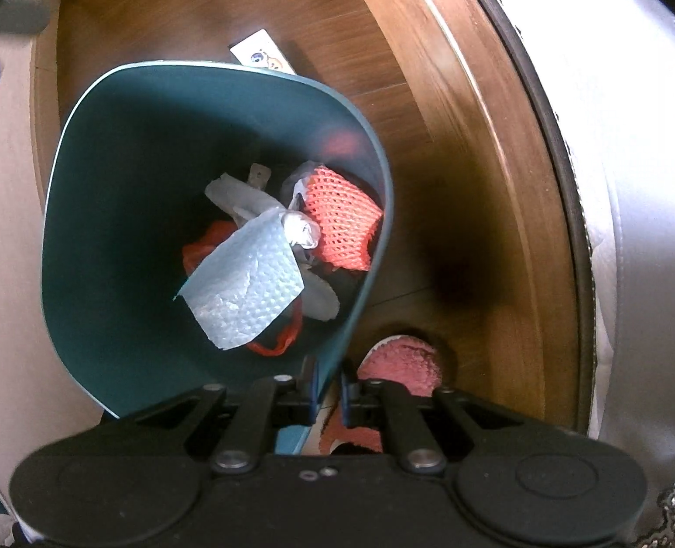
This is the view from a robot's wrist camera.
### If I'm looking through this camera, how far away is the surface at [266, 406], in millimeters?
76

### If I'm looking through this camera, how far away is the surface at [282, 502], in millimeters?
40

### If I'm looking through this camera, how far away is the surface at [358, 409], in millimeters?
92

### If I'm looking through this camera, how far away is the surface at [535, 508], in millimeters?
36

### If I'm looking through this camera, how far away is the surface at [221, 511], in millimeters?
37

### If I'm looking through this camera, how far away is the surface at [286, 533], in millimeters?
35

